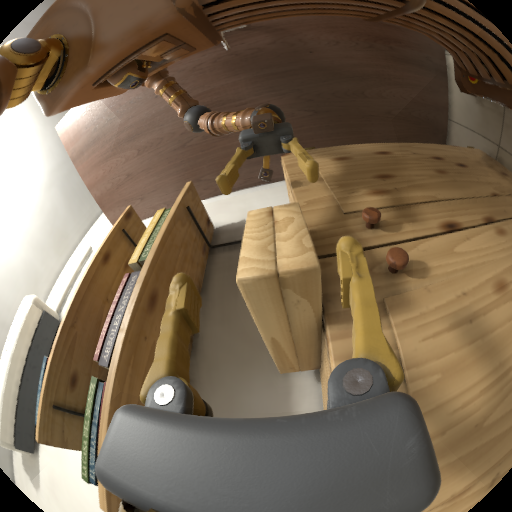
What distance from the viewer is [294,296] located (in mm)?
173

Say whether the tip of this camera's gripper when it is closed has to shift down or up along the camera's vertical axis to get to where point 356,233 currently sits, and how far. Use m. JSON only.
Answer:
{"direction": "up", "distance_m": 0.043}

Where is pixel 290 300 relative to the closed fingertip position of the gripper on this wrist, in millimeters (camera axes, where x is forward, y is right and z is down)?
(41, 26, 29)

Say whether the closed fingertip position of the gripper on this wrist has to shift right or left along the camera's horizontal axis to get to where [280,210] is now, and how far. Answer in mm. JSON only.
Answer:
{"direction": "right", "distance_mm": 26}

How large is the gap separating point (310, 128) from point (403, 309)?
2.519 ft

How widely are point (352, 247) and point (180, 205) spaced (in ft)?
1.57

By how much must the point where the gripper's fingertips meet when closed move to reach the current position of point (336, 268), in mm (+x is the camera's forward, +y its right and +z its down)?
(91, 91, 4)

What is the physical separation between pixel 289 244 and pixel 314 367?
0.733 ft

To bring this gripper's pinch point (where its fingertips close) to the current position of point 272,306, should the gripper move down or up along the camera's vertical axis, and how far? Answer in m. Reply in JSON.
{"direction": "down", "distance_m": 0.035}

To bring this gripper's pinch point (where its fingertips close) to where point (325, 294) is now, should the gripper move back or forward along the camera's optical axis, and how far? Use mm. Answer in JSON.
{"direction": "forward", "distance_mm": 73}

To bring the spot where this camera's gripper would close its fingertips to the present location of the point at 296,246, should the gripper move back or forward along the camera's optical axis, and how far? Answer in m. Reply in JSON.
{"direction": "forward", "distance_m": 0.044}

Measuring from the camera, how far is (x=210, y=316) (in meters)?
0.47

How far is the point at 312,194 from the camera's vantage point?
34.1 centimetres

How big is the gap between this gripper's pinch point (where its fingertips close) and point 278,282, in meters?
0.03

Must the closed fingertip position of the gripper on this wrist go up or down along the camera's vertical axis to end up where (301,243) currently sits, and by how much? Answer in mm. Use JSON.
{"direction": "up", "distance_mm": 23}

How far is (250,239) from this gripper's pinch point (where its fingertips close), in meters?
0.08

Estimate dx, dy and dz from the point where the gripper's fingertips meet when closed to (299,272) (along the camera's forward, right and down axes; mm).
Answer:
(21, 29, 2)

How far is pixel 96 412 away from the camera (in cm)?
17.3

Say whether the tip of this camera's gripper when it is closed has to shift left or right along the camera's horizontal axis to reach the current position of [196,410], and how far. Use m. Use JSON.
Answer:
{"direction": "left", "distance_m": 0.027}

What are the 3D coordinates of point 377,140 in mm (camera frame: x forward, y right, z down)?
(671, 540, -513)
